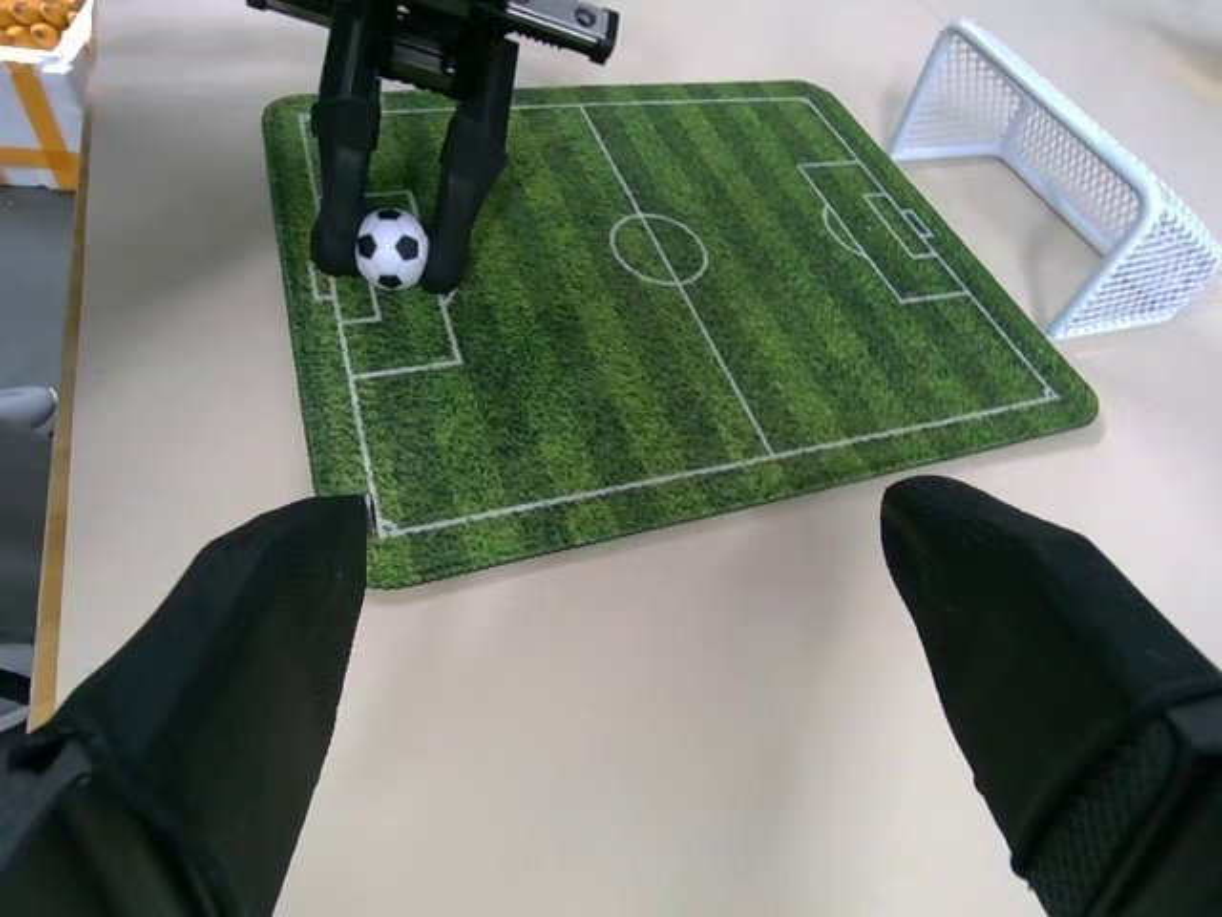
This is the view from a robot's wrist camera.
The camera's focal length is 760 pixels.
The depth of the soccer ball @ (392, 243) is 8 inches.
